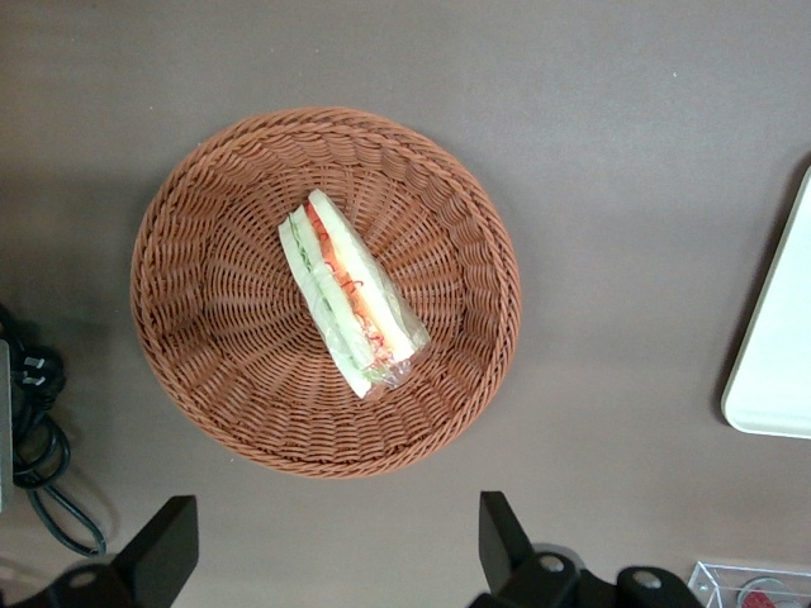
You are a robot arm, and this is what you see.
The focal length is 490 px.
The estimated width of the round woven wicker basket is 28.4 cm.
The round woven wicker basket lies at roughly 42.1 cm from the camera.
